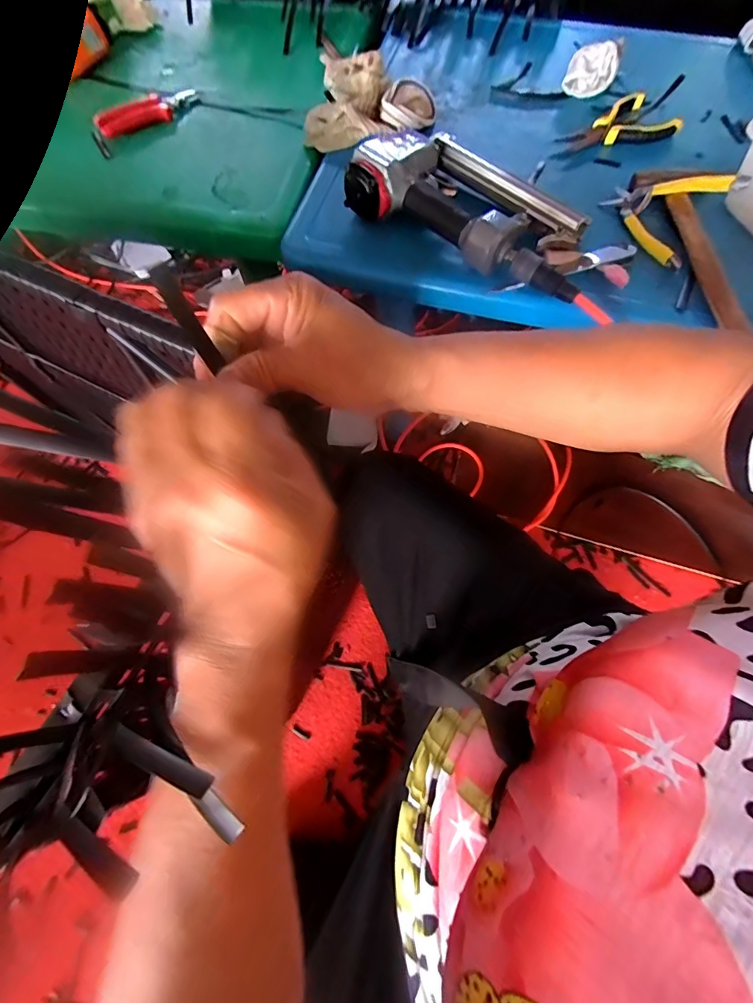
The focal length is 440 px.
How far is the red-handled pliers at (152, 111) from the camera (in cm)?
62.0
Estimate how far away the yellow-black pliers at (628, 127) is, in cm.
55.3
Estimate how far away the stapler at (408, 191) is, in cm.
48.0
